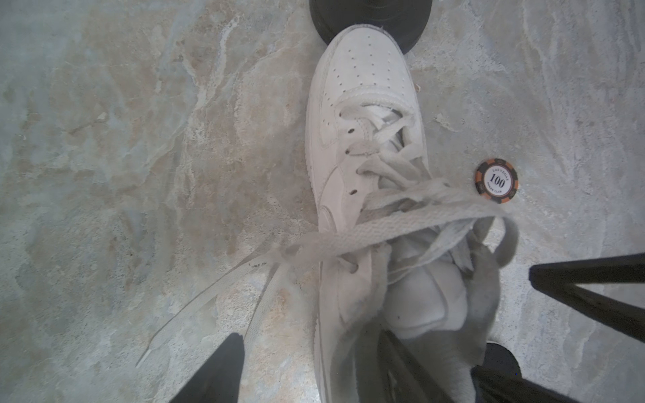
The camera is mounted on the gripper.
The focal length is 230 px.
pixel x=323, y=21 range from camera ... 0.20 metres
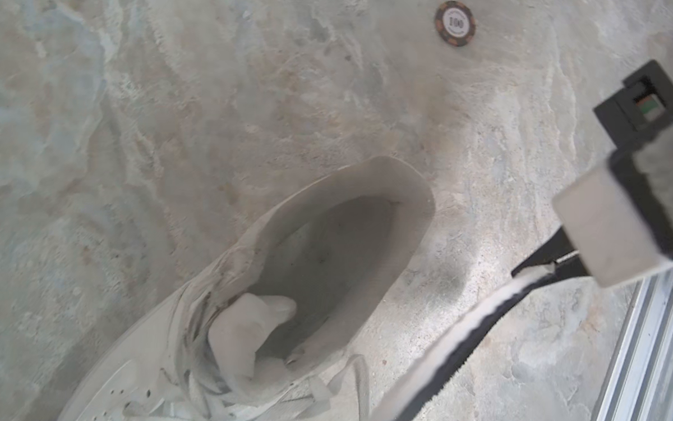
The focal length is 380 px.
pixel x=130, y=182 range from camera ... 0.29 metres
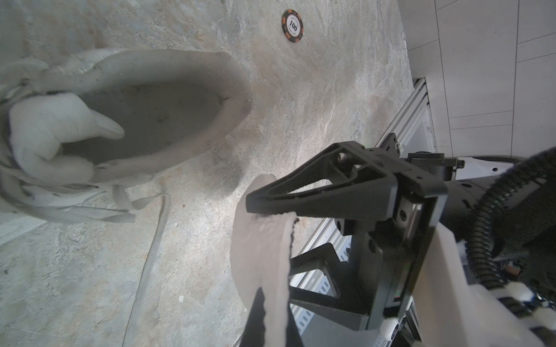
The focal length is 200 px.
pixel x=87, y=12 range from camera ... 0.17 metres
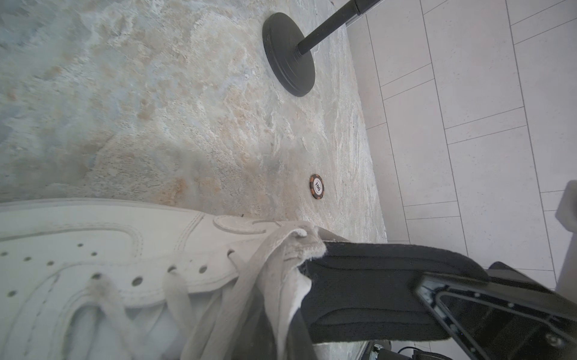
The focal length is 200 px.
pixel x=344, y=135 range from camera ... 0.45 metres
